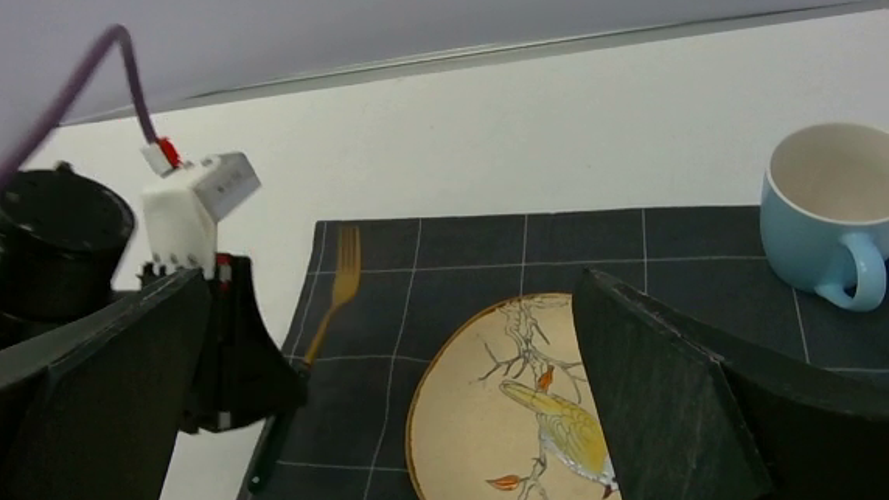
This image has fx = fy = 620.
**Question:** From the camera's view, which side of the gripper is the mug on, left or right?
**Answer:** right

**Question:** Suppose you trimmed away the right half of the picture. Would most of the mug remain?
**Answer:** no

